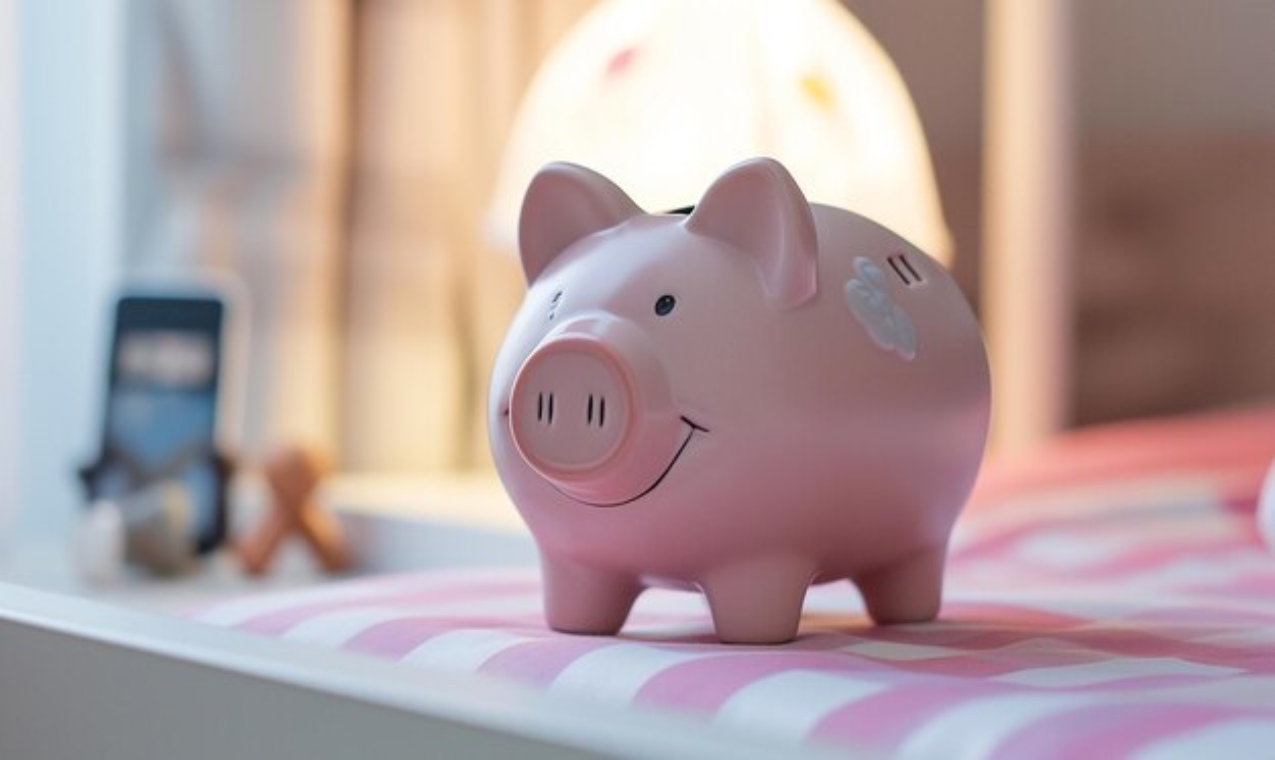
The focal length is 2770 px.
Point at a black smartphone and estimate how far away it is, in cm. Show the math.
Pixel: (168, 406)
Edge pixels: (161, 296), (198, 551)
Apparent size = √((198 - 161)² + (551 - 296)²) = 258 px
Real size ≈ 13.4 cm
Depth = focal length · real size / apparent size = 2770 · 13.4 / 258 = 143.9 cm
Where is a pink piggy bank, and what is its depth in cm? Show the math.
Pixel: (734, 404)
Edge pixels: (510, 331), (970, 485)
Apparent size = √((970 - 510)² + (485 - 331)²) = 485 px
Real size ≈ 13.9 cm
Depth = focal length · real size / apparent size = 2770 · 13.9 / 485 = 79.4 cm
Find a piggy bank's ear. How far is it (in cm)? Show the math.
Pixel: (764, 227)
Edge pixels: (726, 174), (813, 294)
Apparent size = √((813 - 726)² + (294 - 174)²) = 148 px
Real size ≈ 4.3 cm
Depth = focal length · real size / apparent size = 2770 · 4.3 / 148 = 80.5 cm
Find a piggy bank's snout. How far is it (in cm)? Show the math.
Pixel: (595, 412)
Edge pixels: (573, 322), (618, 502)
Apparent size = √((618 - 573)² + (502 - 322)²) = 186 px
Real size ≈ 5.1 cm
Depth = focal length · real size / apparent size = 2770 · 5.1 / 186 = 76.0 cm
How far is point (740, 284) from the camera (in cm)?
78.8
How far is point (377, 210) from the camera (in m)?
1.790
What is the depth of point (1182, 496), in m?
1.298
